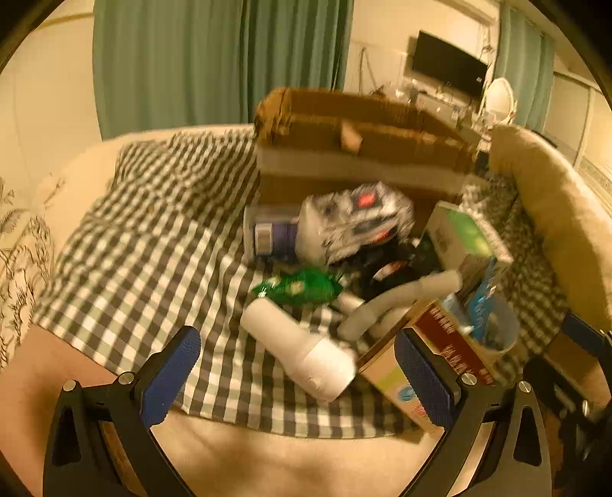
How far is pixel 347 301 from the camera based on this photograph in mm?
222

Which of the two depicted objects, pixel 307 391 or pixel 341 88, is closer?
pixel 307 391

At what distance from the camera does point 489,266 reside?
0.590 ft

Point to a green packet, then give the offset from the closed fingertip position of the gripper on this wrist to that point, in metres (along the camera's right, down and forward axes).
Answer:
(299, 288), offset (0.002, -0.011, 0.074)

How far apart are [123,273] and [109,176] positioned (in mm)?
421

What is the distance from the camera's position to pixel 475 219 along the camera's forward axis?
0.740ft

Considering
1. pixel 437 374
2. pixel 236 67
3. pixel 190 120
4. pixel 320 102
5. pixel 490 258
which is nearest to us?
pixel 437 374

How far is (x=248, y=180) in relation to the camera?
383 mm

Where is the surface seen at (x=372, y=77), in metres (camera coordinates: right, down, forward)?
(0.640, -1.582, 1.479)

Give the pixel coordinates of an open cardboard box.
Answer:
(355,148)

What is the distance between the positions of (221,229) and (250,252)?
0.079 meters

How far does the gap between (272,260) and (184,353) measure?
0.166 meters

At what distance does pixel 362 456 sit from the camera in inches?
5.37

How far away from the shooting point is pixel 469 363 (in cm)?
12.9

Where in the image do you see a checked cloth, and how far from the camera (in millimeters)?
(153, 268), 190 millimeters

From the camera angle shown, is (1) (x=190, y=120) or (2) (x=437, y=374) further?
(1) (x=190, y=120)

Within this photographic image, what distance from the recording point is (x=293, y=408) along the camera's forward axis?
0.164m

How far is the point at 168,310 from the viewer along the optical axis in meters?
0.178

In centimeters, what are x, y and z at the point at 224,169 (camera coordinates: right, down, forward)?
(-13.5, -16.9, 39.5)

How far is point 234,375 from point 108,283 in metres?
0.131
